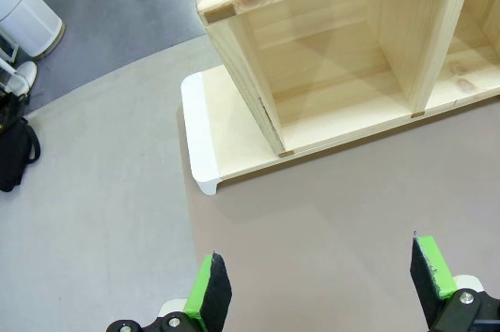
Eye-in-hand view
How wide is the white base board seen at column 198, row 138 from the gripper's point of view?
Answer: 3.9 centimetres
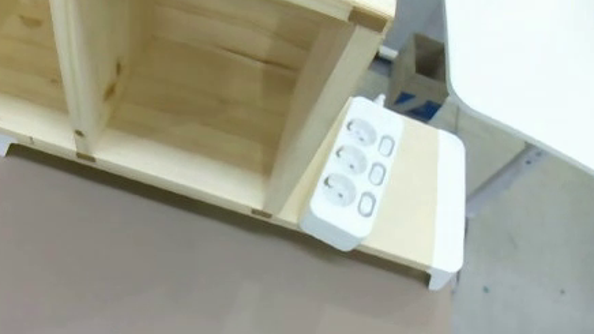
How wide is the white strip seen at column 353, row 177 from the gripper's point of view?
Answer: 6.8 centimetres
